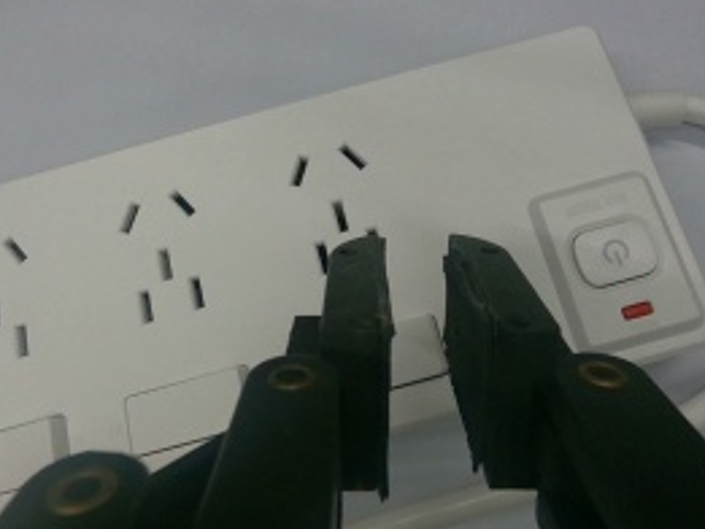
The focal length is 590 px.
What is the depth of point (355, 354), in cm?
7.3
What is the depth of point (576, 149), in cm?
14.1
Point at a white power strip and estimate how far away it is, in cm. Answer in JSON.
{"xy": [47, 314], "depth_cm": 14.1}
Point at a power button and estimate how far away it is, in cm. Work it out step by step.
Pixel: (617, 257)
Edges: (580, 265), (651, 241)
Size in pixels = √((651 − 580)² + (265 − 241)²) = 75 px
True size ≈ 1.7 cm
Depth = focal length × true size / size in pixels = 590 × 1.7 / 75 = 13.4 cm
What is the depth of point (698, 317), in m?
0.128
